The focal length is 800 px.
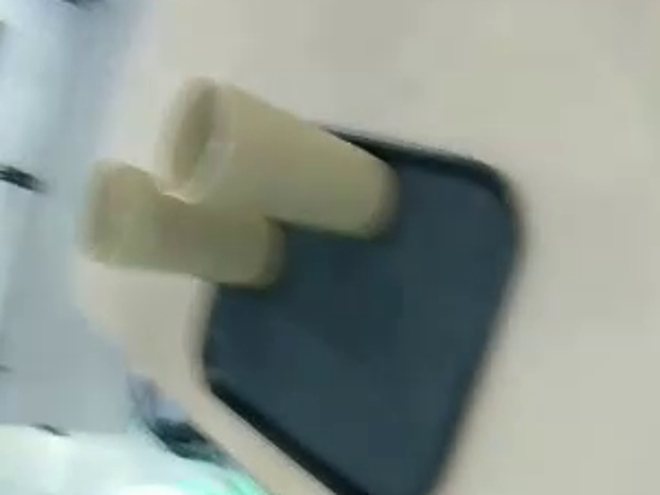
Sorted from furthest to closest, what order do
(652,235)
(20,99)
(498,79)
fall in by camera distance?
1. (20,99)
2. (498,79)
3. (652,235)

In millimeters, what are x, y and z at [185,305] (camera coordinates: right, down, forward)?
(-151, 59, 821)

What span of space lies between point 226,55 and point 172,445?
0.50 metres

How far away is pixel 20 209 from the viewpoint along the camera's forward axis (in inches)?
162.83

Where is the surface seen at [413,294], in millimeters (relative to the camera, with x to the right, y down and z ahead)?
(60, 33, 569)

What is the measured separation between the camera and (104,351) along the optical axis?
116.45 inches

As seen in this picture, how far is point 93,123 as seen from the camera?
3.49 metres

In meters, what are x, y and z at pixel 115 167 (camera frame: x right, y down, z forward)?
(-0.178, -0.069, 0.646)

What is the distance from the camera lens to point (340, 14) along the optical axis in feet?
2.35

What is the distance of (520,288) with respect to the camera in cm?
50.4

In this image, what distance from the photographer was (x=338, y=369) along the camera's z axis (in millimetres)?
616

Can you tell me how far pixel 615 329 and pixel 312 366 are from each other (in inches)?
10.80

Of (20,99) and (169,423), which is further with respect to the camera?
(20,99)

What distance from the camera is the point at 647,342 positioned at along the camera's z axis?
1.389ft

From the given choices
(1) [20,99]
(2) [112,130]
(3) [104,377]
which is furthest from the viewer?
(1) [20,99]

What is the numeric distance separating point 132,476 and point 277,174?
58.5 cm

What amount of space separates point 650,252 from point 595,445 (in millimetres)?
117

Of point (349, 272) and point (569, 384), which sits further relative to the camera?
point (349, 272)

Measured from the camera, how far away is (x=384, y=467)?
0.56 metres

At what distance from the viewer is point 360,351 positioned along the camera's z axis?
1.967ft

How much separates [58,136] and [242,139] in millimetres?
3616

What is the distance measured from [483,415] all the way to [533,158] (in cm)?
17.3

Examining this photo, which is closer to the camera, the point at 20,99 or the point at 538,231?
the point at 538,231
